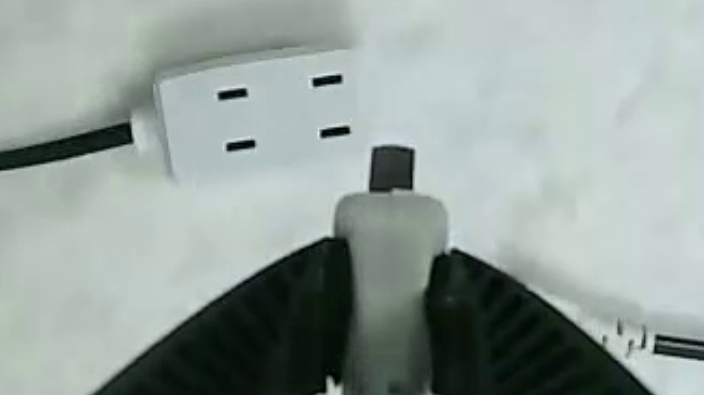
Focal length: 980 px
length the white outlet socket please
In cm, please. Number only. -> 5
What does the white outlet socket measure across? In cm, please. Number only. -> 3
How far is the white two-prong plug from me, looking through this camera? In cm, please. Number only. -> 13
